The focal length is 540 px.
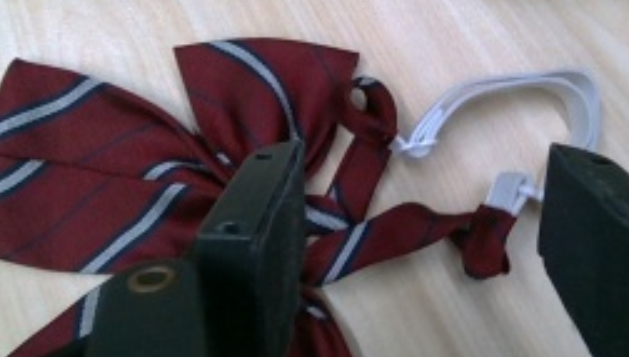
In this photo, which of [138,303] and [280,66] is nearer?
[138,303]

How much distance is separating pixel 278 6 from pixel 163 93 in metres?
0.049

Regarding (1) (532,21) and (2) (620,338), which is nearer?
(2) (620,338)

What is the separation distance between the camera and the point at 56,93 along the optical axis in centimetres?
18.3

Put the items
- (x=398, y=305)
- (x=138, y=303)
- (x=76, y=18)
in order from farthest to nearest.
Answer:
(x=76, y=18)
(x=398, y=305)
(x=138, y=303)

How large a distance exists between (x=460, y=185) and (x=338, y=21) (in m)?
0.069

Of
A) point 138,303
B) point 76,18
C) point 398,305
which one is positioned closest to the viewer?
point 138,303

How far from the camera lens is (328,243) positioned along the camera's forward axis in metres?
0.162

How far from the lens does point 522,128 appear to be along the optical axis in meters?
0.171

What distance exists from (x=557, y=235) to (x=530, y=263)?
0.081m

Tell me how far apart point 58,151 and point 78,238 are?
29 millimetres

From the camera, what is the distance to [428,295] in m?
0.167

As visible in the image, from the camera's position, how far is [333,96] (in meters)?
0.174

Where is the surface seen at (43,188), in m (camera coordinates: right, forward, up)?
(-0.084, 0.180, -0.003)

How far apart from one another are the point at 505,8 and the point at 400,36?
3.8 centimetres

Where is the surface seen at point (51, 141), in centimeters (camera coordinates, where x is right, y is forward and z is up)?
(-8.3, 18.2, 1.2)

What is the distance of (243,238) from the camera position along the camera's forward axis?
70 millimetres

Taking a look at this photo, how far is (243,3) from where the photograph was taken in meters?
0.188

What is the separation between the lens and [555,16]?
175 mm

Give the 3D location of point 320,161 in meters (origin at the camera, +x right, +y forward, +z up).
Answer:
(0.003, 0.175, 0.006)

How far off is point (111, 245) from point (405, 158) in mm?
95

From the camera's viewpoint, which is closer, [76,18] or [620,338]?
[620,338]

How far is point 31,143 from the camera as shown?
0.180m
